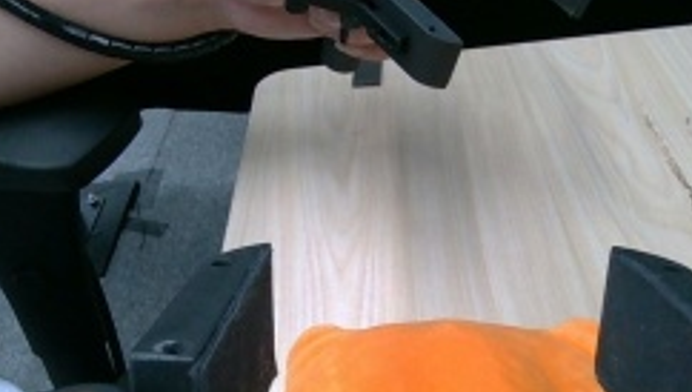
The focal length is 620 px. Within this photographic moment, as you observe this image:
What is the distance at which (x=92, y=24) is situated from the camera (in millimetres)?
363

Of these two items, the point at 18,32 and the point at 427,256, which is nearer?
the point at 427,256

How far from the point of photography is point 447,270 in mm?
319

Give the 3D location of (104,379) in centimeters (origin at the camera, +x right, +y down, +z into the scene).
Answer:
(-20.9, 15.9, 53.7)

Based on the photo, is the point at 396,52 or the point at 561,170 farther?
the point at 561,170

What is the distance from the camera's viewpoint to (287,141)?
42.6 centimetres

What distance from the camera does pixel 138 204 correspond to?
1.497 m

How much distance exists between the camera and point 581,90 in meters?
0.425

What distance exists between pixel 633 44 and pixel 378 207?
0.810 feet

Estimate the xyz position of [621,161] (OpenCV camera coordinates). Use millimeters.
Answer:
(164, -20, 364)

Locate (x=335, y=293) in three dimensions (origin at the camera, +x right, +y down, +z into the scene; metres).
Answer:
(-0.005, 0.050, 0.319)

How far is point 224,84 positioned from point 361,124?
1022mm

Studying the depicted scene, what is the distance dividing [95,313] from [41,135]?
0.189 metres

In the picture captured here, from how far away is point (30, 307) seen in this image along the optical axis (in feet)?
1.578

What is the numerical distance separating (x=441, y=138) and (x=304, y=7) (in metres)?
0.169

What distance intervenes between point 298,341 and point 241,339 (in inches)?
4.86

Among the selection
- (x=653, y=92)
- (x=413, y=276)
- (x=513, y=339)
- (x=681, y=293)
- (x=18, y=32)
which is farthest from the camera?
(x=653, y=92)

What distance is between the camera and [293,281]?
329 mm

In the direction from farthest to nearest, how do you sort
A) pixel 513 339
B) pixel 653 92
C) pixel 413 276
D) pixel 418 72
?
pixel 653 92 > pixel 413 276 > pixel 418 72 > pixel 513 339

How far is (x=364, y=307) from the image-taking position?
1.013ft

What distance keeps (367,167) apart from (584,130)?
140 mm

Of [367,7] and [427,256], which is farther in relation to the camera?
[427,256]

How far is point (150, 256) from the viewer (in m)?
1.359
